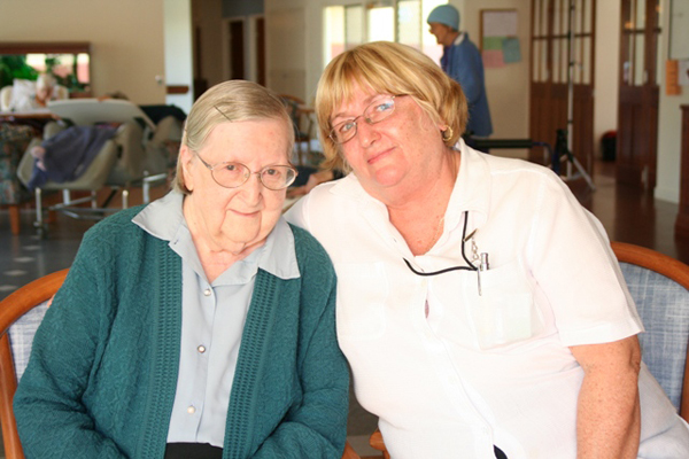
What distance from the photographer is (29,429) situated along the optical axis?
144cm

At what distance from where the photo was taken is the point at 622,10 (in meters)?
9.43

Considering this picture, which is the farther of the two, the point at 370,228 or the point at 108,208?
the point at 108,208

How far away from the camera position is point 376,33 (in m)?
14.8

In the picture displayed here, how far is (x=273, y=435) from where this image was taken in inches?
60.6

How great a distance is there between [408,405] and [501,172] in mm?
488

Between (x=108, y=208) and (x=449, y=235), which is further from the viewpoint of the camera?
(x=108, y=208)

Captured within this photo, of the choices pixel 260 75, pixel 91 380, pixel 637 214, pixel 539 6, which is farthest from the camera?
pixel 260 75

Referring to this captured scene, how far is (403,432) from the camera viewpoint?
1.62 m

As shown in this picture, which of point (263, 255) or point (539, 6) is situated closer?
point (263, 255)

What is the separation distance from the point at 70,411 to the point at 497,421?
2.55 feet

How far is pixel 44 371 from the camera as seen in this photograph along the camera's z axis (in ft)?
4.72

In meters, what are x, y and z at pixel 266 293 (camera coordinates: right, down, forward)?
(-0.14, 0.12, 1.55)

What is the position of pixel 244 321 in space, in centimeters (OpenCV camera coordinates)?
(-19, 17, 155)

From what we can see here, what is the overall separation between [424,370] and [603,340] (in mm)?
332

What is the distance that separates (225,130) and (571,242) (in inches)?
26.1

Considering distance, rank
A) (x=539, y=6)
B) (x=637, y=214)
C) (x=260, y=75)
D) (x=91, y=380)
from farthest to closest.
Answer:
(x=260, y=75) → (x=539, y=6) → (x=637, y=214) → (x=91, y=380)

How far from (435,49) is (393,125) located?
40.8ft

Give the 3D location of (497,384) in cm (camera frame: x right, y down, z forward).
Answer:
(29, 29, 157)

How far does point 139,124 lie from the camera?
713 cm

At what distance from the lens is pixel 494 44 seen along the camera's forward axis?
1190cm

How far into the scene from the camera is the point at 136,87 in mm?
11719

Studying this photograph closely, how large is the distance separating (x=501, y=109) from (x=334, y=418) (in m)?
11.1
